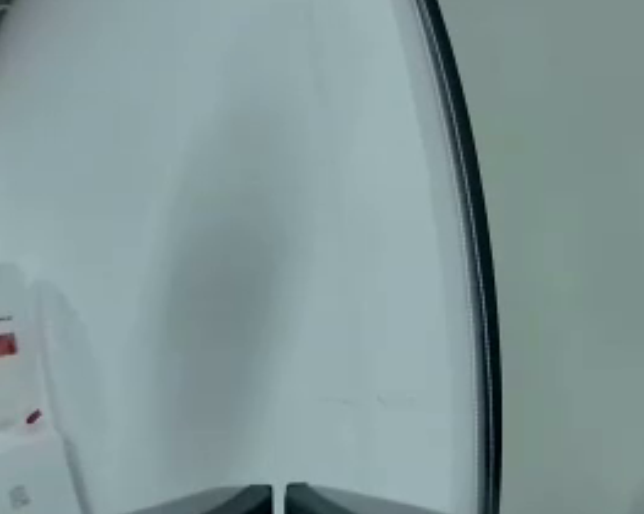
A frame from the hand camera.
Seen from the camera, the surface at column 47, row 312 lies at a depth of 82.7 centimetres.
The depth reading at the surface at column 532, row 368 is 41.2 centimetres.
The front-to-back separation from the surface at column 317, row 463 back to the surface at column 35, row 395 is 33.8 centimetres.
